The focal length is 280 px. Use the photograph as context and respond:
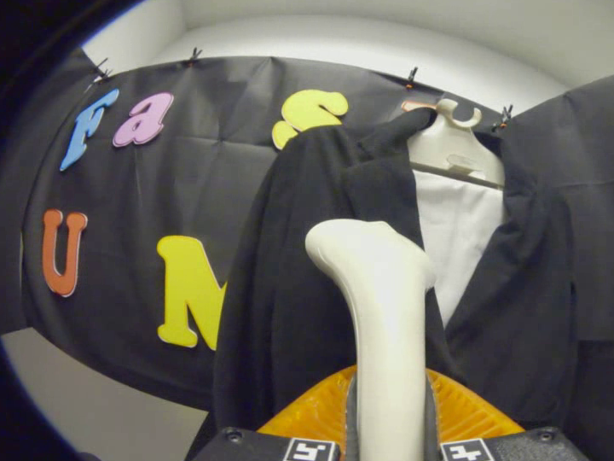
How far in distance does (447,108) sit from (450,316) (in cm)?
30.5

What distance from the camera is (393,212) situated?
0.827ft

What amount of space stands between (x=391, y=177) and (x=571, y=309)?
10.93 inches

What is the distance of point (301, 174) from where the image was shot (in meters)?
0.308

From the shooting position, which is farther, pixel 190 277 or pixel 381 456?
pixel 190 277

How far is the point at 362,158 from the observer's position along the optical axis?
29.2 centimetres

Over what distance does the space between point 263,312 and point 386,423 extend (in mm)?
206

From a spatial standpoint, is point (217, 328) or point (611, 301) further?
point (217, 328)

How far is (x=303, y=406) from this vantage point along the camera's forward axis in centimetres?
8.9

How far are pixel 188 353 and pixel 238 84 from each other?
908mm

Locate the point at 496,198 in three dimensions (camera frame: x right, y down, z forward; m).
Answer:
(0.208, -0.048, 0.254)

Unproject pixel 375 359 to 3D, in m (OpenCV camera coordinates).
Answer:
(0.026, 0.064, 0.103)

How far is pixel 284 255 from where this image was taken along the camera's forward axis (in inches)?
10.60

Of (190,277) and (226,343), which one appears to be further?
(190,277)

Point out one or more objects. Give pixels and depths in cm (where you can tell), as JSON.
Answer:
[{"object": "white hanger", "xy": [458, 148]}, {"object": "dark jacket", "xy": [286, 289]}, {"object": "cream plastic garment steamer", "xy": [381, 332], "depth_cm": 11.1}]

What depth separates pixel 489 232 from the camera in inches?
9.38

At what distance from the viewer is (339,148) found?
0.309m

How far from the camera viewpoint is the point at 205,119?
2.424ft
